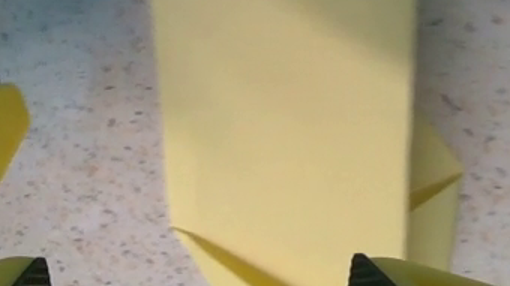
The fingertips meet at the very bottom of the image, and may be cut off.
L/R of the paper at [287, 72] w.r.t. gripper:
Right.
the paper at [287, 72] distance along gripper axis:
8 cm.
